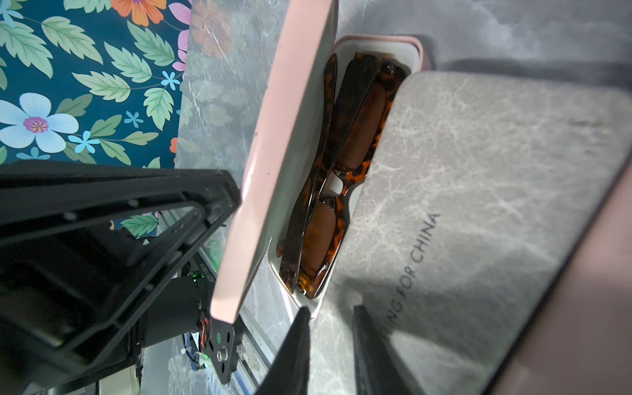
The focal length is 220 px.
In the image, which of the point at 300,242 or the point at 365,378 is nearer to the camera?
the point at 365,378

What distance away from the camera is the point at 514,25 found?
89mm

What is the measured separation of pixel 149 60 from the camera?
44.0 cm

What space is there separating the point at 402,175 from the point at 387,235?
0.076 feet

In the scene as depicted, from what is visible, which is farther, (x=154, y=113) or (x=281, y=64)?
(x=154, y=113)

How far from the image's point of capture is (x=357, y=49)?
0.13 meters

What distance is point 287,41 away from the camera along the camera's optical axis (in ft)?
0.27

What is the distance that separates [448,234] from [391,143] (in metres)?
0.04

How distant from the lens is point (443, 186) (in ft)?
0.25

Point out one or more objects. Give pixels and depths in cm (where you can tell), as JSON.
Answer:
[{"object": "grey closed case", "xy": [478, 205], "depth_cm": 6.9}, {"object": "pink glasses case", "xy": [416, 48]}]

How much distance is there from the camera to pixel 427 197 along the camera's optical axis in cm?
8.0

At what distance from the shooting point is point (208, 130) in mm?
312

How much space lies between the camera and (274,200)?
104mm

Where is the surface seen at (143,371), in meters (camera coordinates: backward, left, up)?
(-0.520, 0.422, -0.391)

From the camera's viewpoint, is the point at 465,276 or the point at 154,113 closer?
the point at 465,276

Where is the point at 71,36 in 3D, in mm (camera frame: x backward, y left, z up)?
(-369, 421, 244)

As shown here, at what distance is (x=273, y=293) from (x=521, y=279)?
0.18m

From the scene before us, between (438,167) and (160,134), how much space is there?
22.55 inches
